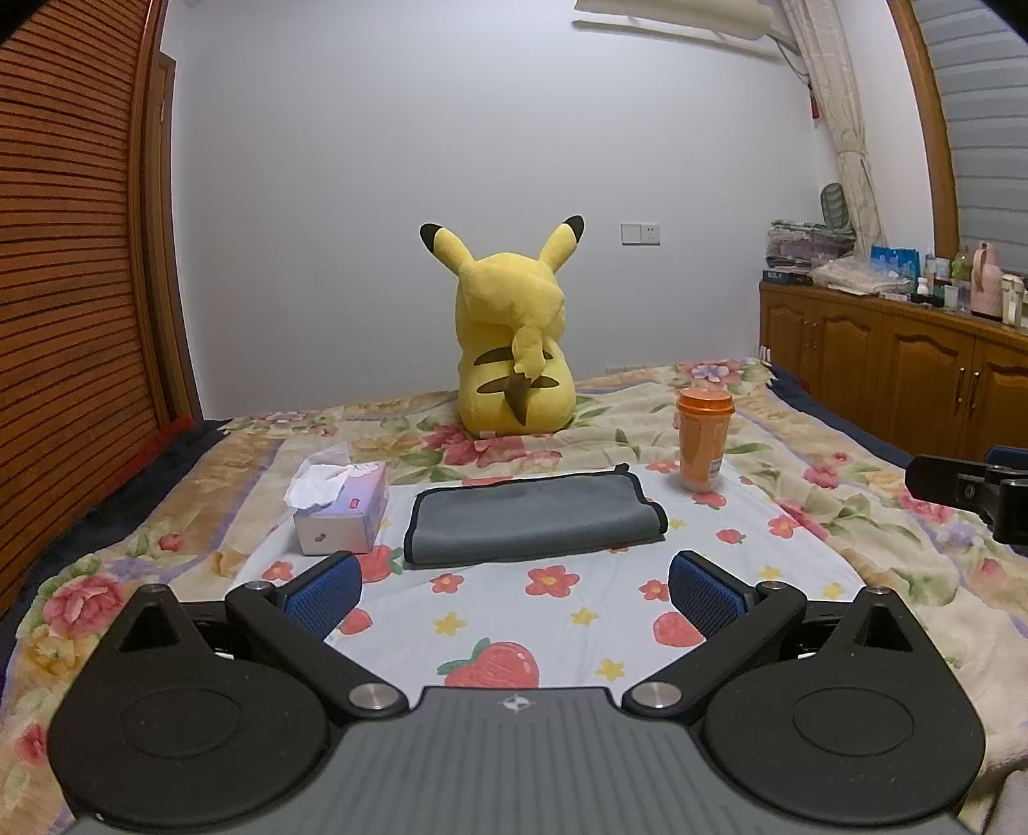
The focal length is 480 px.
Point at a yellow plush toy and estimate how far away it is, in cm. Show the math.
Position in the image: (515, 375)
Edge pixels: (503, 253), (513, 433)
Span in pixels = √((513 − 503)² + (433 − 253)²) = 180 px
True span ≈ 35.5 cm
Depth = focal length × true span / span in pixels = 480 × 35.5 / 180 = 94.7 cm
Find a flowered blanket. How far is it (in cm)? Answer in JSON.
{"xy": [241, 505], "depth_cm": 67.0}
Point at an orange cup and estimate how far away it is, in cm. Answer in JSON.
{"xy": [705, 413], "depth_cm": 59.5}
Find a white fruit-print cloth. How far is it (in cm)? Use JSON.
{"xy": [586, 618], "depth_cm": 42.0}
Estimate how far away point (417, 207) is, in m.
1.677
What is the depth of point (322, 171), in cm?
156.0
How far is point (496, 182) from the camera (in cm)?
168.1
